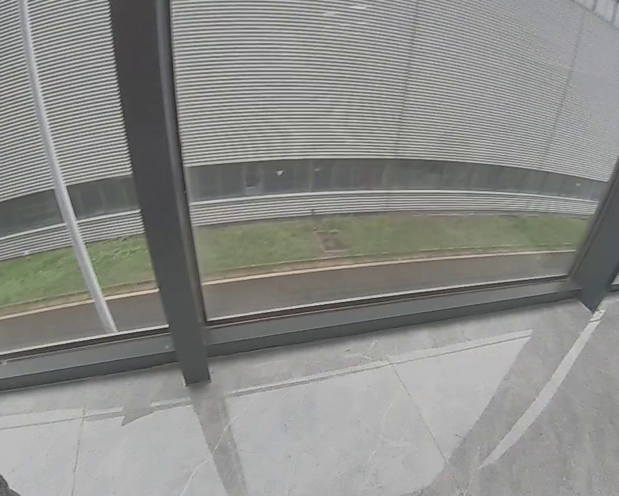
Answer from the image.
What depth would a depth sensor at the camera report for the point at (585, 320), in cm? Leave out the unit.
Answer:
109.2
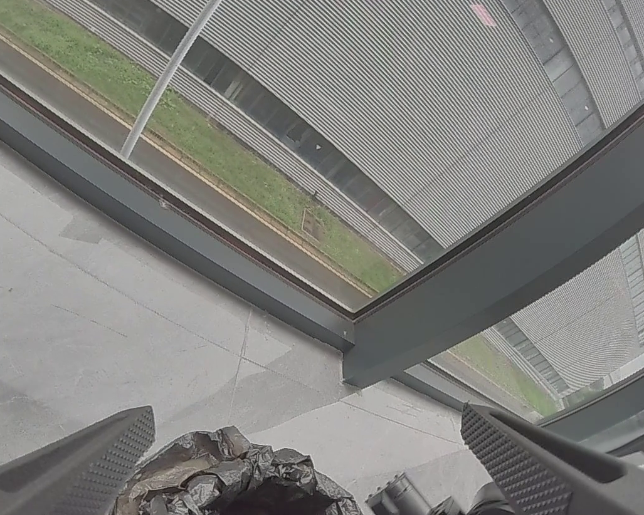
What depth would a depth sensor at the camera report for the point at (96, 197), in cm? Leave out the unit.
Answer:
48.2
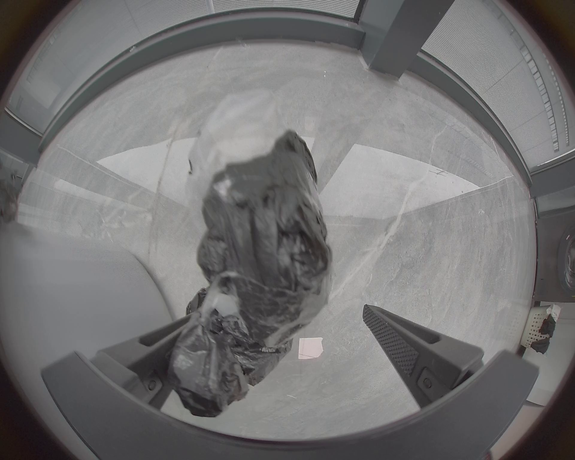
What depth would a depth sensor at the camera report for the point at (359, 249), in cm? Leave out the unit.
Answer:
17.6
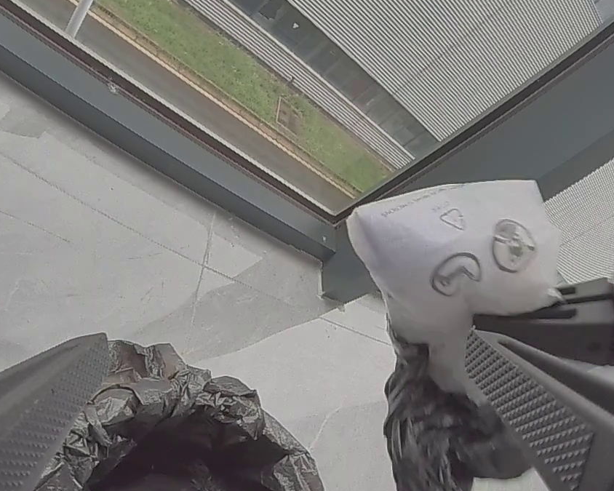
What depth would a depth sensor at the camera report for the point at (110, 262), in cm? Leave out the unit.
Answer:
46.7
